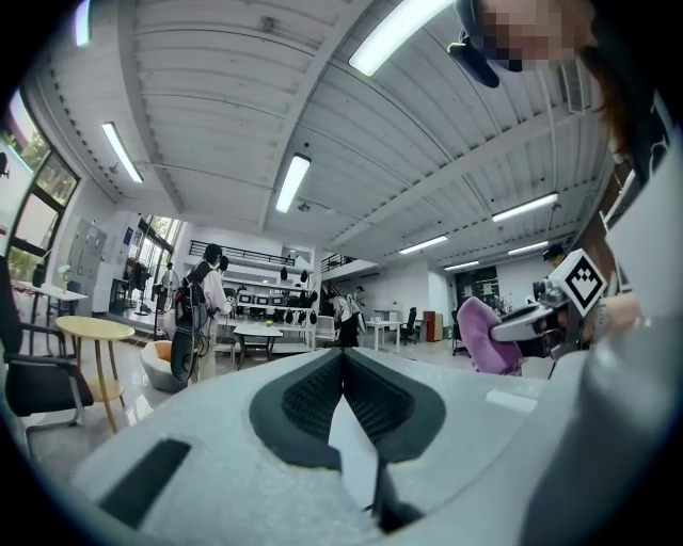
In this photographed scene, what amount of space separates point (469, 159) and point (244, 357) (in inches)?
182.16

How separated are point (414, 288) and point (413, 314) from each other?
834 millimetres

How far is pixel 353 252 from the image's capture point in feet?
15.637

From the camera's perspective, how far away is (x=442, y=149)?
1558 millimetres

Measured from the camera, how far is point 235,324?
90.42 inches

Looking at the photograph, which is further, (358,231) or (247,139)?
(358,231)

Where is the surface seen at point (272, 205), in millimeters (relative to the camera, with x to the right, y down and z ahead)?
(-1345, -1232, 2868)

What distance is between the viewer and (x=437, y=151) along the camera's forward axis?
1608 millimetres

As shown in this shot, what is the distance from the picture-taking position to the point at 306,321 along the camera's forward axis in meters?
3.286

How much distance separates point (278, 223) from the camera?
3.526 m

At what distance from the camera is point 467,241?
3.781m

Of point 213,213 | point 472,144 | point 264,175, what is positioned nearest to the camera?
point 472,144

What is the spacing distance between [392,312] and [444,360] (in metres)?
2.490

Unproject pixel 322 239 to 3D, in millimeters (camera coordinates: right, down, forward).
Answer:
(-513, -785, 4257)

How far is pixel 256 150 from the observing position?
5.480ft

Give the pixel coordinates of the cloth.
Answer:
(487,336)

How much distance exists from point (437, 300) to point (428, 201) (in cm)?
336.9

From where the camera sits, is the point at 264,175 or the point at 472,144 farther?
the point at 264,175
